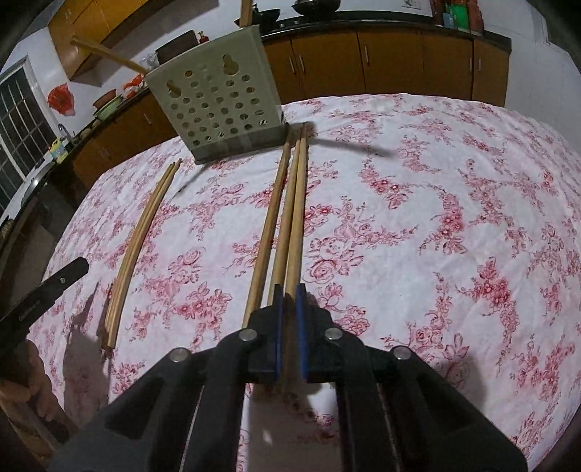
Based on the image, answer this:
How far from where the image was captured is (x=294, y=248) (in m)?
0.151

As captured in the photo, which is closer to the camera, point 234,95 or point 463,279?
point 463,279

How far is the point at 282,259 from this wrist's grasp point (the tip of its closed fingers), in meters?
0.031

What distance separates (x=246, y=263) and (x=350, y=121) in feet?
0.712

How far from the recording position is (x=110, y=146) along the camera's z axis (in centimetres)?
126.6

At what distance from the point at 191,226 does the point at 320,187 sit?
0.124 metres

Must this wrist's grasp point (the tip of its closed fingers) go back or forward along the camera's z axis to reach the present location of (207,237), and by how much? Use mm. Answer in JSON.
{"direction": "forward", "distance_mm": 53}

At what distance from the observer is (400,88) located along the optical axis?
3.388 feet

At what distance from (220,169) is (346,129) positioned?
0.517ft

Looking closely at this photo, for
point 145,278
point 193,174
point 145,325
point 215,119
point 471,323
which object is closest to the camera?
point 471,323

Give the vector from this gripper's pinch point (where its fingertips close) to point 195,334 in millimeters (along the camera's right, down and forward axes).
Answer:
(-65, 30, 3)

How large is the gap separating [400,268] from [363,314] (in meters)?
0.038

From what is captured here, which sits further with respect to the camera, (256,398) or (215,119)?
(215,119)

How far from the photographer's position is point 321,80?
108.2cm

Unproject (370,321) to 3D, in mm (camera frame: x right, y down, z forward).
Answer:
(46, 47, 113)

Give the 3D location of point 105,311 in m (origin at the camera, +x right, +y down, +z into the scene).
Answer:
(-0.191, 0.077, 0.163)

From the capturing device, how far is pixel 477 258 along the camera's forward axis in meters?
0.111

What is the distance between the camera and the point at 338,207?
6.59 inches

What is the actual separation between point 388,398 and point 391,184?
0.159 metres

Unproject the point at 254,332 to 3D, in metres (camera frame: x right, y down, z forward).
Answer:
(-0.013, 0.035, 0.076)

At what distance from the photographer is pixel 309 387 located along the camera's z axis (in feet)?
0.326

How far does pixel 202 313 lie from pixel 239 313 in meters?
0.029

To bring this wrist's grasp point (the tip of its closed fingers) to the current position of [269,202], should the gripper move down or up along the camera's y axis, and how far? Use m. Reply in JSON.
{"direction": "up", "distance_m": 0.066}

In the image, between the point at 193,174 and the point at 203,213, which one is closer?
the point at 203,213

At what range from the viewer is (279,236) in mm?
163

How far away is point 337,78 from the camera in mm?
1062

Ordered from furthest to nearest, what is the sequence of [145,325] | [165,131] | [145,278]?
1. [165,131]
2. [145,278]
3. [145,325]
